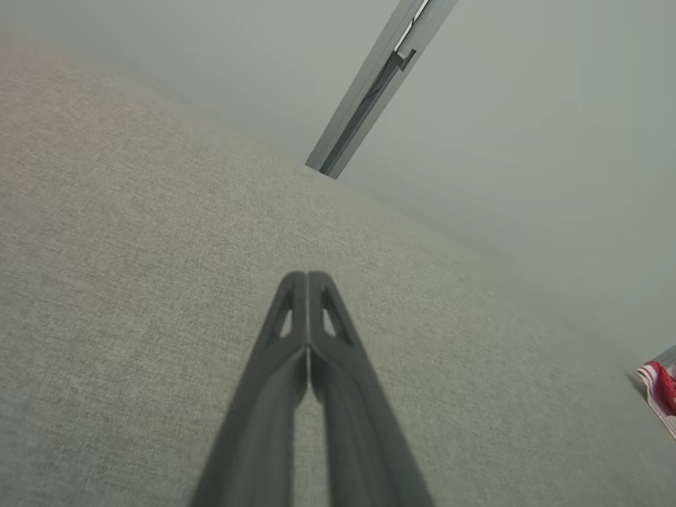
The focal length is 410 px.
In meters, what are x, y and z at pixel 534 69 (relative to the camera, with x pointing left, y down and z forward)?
(-0.322, -0.300, 0.668)

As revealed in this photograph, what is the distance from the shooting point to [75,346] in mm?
154

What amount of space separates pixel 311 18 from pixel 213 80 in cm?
18.2

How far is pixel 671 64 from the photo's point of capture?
0.659 m

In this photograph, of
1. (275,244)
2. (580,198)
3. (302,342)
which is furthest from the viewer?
(580,198)

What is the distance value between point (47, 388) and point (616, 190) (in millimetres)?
935

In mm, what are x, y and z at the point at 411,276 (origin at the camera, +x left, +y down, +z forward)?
(-63, 19, 348)

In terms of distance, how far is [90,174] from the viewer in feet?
0.745

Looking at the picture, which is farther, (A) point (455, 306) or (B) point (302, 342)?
(A) point (455, 306)

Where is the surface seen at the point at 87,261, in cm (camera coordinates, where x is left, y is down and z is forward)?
(11.7, 0.4, 18.2)

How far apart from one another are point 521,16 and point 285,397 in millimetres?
734

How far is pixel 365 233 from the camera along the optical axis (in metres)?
0.367

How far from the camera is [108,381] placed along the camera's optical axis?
152 mm

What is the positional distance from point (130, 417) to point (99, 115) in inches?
9.23

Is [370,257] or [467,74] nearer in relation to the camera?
[370,257]

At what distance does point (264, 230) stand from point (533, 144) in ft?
2.094

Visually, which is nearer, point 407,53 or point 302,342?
point 302,342

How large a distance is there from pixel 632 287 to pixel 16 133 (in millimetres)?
1127

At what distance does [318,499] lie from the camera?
167 mm

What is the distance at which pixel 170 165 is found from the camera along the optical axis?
0.914ft

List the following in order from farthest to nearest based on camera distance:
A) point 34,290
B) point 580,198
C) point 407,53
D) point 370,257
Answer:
point 580,198, point 407,53, point 370,257, point 34,290

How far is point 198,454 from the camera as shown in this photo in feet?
0.502

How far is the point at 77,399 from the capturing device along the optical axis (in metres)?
0.142
